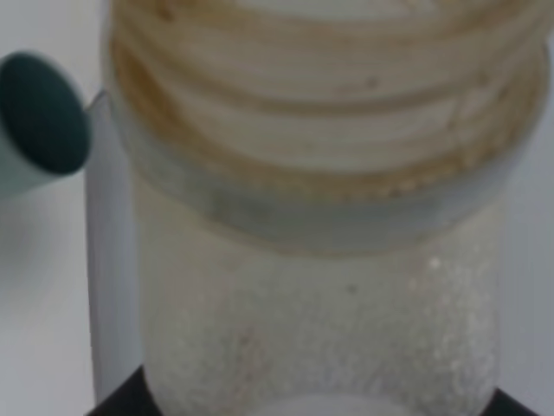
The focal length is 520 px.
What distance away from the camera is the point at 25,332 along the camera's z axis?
377 millimetres

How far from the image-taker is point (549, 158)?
49.8 centimetres

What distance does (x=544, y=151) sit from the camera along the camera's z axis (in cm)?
50.1

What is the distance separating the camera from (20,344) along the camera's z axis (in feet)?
1.204
